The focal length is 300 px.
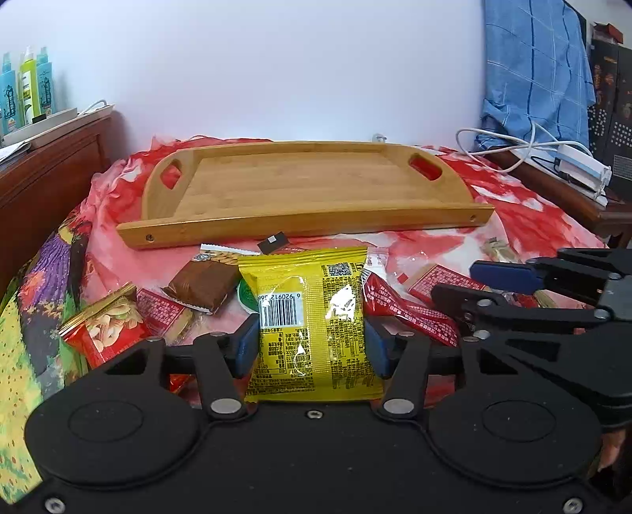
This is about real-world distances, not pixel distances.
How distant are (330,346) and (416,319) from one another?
0.183 feet

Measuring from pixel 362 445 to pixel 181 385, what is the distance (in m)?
0.122

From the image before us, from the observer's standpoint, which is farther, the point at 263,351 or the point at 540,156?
the point at 540,156

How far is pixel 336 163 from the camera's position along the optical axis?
414mm

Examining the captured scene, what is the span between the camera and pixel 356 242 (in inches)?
9.81

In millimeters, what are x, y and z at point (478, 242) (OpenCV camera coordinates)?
(169, -7, 270)

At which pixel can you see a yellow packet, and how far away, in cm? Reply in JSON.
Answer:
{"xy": [312, 316], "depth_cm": 14.4}

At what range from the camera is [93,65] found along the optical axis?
44.4 cm

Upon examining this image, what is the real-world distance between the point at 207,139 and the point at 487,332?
580 millimetres

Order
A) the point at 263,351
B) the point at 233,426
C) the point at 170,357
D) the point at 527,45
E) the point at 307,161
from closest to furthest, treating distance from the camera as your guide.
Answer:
the point at 233,426
the point at 170,357
the point at 263,351
the point at 307,161
the point at 527,45

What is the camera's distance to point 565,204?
17.06 inches

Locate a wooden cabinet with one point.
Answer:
(47,170)

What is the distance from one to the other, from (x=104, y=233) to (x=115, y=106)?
1.577ft

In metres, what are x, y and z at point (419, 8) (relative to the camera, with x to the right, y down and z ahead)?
(0.258, -0.588, 0.505)

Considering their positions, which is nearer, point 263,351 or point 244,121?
point 263,351

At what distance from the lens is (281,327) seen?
142 mm

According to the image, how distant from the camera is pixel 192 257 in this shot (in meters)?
0.233

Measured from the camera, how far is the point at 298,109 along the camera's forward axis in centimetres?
62.8

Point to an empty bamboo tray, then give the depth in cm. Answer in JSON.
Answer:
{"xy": [308, 227], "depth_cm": 25.4}

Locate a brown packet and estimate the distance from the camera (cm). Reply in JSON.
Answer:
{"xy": [200, 289], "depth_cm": 18.5}

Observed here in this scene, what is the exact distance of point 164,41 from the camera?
0.470 m

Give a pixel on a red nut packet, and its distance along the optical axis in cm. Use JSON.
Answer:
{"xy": [111, 328], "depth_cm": 13.3}
